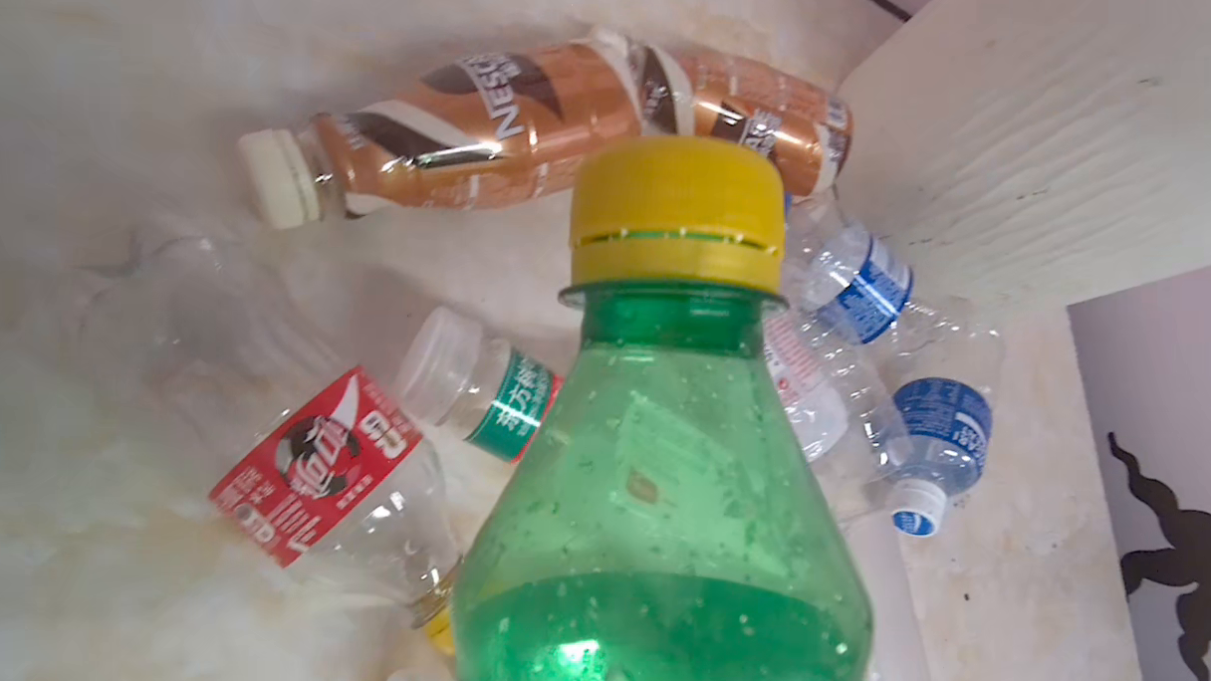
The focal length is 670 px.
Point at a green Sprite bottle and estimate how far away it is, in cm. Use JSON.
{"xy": [660, 604], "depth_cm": 6.9}
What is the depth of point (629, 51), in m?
0.350
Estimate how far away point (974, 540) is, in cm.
51.0
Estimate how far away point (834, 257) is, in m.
0.403
